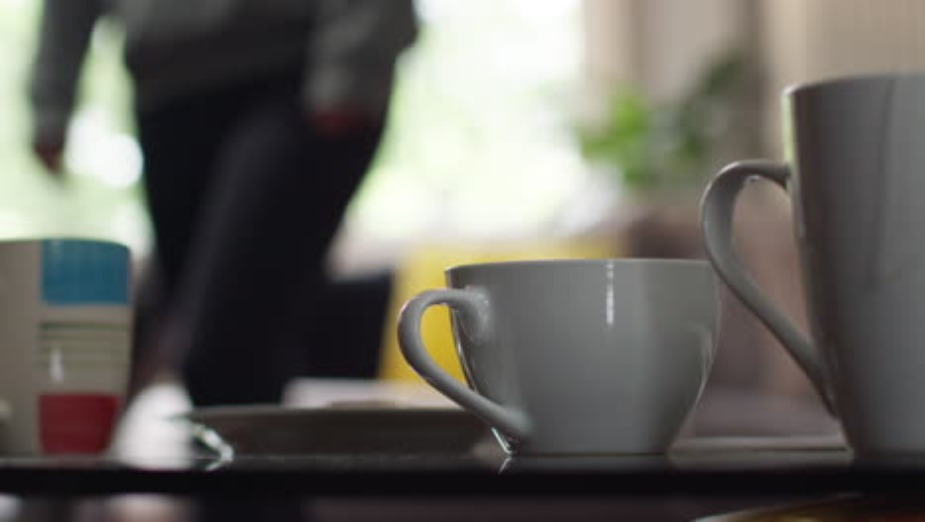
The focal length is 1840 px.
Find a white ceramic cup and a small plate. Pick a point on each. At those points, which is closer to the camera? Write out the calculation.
White ceramic cup: at (576, 350), depth ≈ 65.1 cm
Small plate: at (335, 430), depth ≈ 73.3 cm
Compare the depths: 65.1 < 73.3
Closer to the camera: white ceramic cup
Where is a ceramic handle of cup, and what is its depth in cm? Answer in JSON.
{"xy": [736, 271], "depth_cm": 66.9}
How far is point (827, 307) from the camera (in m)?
0.636
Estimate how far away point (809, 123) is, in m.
0.630
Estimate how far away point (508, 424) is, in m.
0.653
